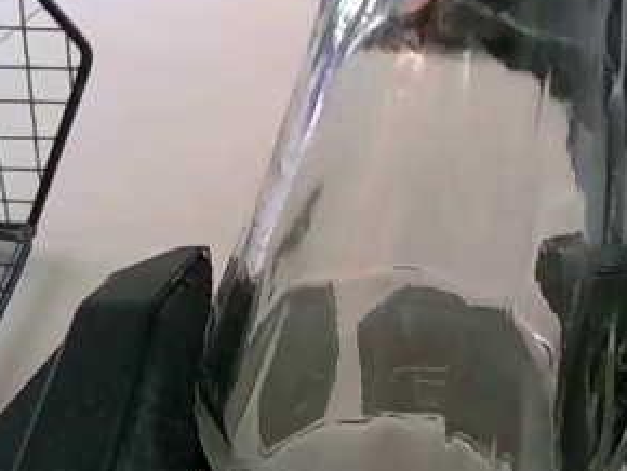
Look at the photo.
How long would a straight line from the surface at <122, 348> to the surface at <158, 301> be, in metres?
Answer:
0.009 m
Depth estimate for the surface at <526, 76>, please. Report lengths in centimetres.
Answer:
7.4 cm
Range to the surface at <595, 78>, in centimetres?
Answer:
7.5 cm
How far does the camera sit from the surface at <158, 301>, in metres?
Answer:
0.083 m
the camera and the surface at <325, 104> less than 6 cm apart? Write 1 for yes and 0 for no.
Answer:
0
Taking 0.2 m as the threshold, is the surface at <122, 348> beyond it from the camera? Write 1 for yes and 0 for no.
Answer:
0
